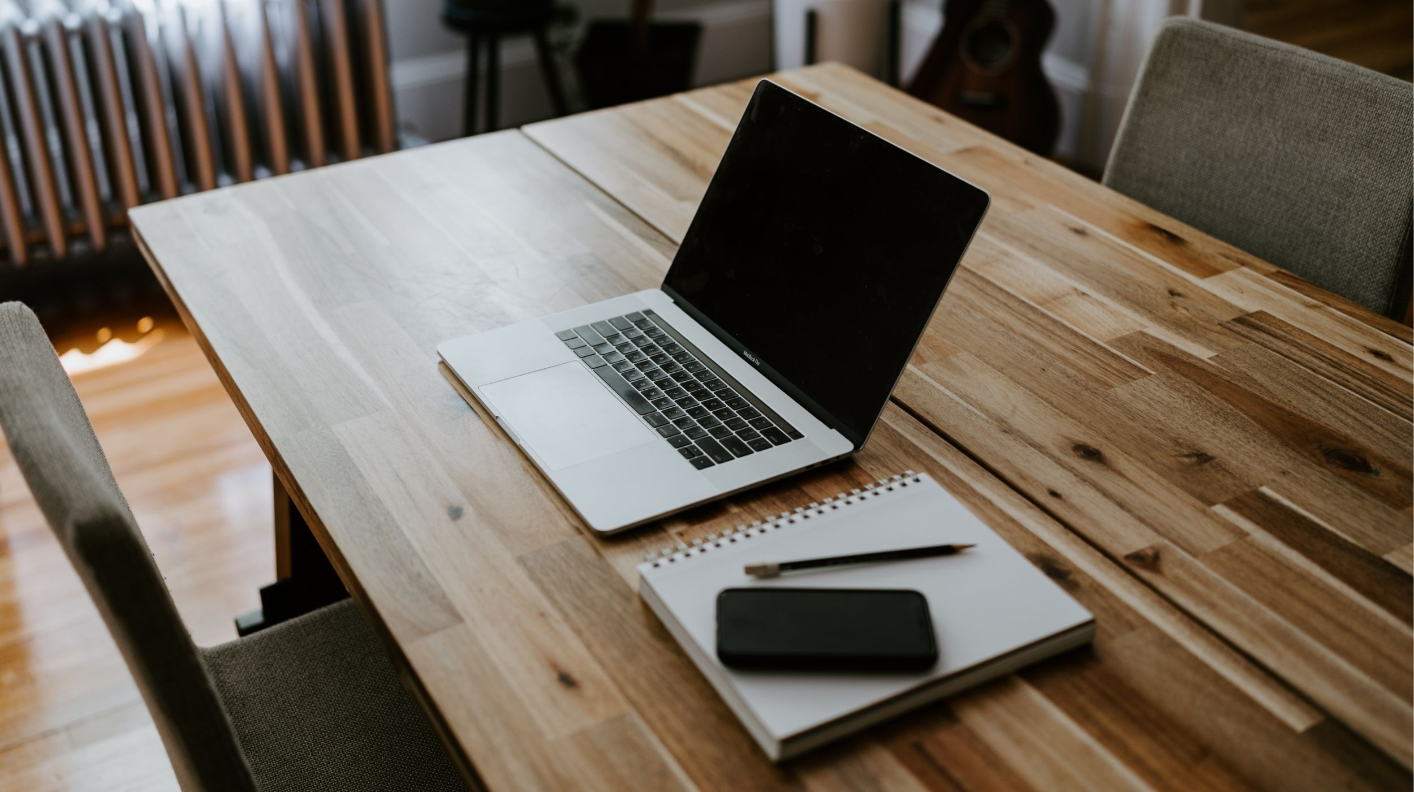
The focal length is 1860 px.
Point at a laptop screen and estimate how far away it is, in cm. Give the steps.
Pixel: (822, 253)
Opposite edges: (790, 92), (856, 446)
Size in the image = √((856 − 790)² + (446 − 92)²) = 360 px
True size ≈ 27.5 cm
Distance from the camera = focal length × true size / size in the image = 1860 × 27.5 / 360 = 142.1 cm
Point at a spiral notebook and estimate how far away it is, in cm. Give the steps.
Pixel: (867, 518)
Opposite edges: (659, 615), (1087, 611)
Size in the image = √((1087 − 659)² + (615 − 611)²) = 428 px
True size ≈ 27.7 cm
Distance from the camera = focal length × true size / size in the image = 1860 × 27.7 / 428 = 120.4 cm
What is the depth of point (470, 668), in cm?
117.8
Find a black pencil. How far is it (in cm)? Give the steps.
Pixel: (853, 559)
Opposite edges: (745, 570), (974, 545)
Size in the image = √((974 − 745)² + (570 − 545)²) = 230 px
True size ≈ 15.1 cm
Distance from the camera = focal length × true size / size in the image = 1860 × 15.1 / 230 = 122.1 cm
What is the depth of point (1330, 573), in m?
1.25
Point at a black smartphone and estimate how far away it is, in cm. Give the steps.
Pixel: (824, 629)
Opposite edges: (717, 627), (932, 632)
Size in the image = √((932 − 717)² + (632 − 627)²) = 215 px
True size ≈ 13.4 cm
Distance from the camera = focal length × true size / size in the image = 1860 × 13.4 / 215 = 115.9 cm
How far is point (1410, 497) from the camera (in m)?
1.32
